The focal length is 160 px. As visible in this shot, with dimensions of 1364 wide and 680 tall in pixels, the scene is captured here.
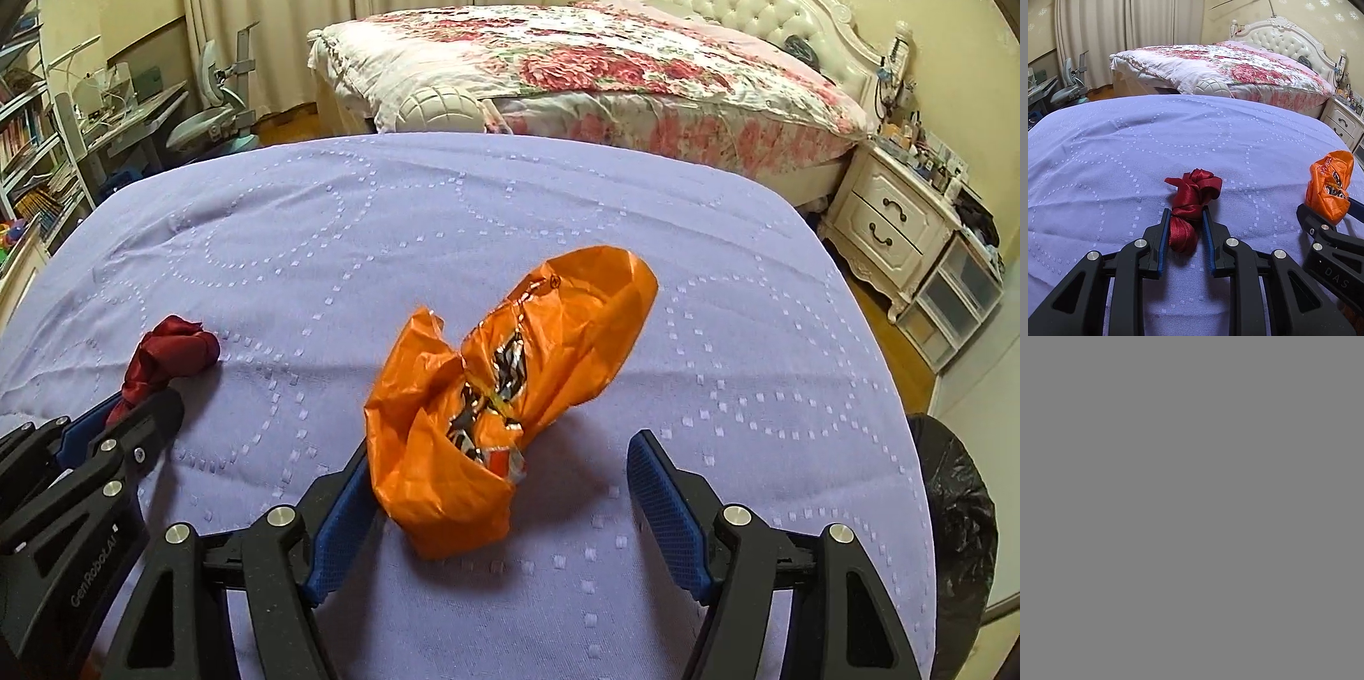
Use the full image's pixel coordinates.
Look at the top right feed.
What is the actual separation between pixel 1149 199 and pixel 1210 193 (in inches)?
2.17

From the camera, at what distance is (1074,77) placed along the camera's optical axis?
1.210 metres

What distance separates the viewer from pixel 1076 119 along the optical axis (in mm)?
228

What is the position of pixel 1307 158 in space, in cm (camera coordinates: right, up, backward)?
(16.1, 1.5, -18.8)

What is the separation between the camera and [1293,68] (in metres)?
1.082

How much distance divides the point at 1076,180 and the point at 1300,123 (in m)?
0.379

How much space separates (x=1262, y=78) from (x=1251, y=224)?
610 mm

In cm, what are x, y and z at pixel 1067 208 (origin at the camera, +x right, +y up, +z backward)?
(-12.6, -3.9, -11.4)

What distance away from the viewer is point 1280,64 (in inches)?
45.17

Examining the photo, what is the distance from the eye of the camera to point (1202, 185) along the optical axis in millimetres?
111

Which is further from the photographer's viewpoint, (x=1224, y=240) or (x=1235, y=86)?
(x=1235, y=86)

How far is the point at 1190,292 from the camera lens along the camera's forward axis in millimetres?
84

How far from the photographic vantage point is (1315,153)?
7.84 inches

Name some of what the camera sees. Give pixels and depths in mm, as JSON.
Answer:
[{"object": "lavender quilted cloth-covered table", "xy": [1085, 165], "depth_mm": 153}, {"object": "knotted dark red satin ribbon", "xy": [1193, 199], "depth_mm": 108}]

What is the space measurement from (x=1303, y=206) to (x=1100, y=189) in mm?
196

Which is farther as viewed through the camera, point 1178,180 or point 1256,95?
point 1256,95

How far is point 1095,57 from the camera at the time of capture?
1.568 meters

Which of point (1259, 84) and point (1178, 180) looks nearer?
point (1178, 180)
